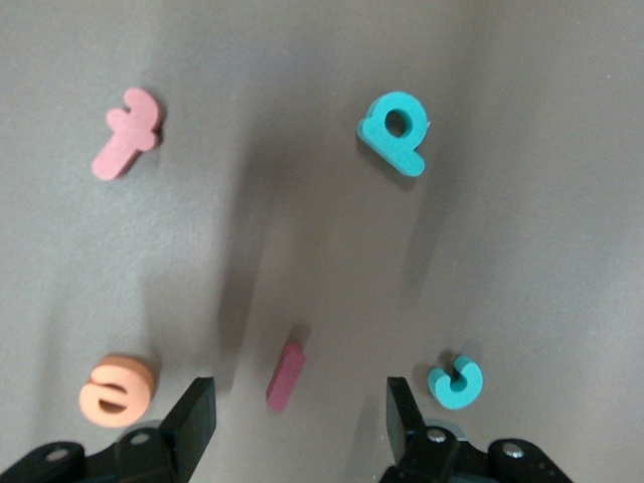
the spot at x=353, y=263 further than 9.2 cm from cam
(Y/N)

Y

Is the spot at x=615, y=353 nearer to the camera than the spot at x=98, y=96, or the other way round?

the spot at x=98, y=96

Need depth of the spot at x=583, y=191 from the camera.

~18.7 cm

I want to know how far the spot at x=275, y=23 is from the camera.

~14.6 cm

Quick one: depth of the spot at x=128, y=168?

~14.4 cm

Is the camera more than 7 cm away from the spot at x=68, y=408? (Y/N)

Y

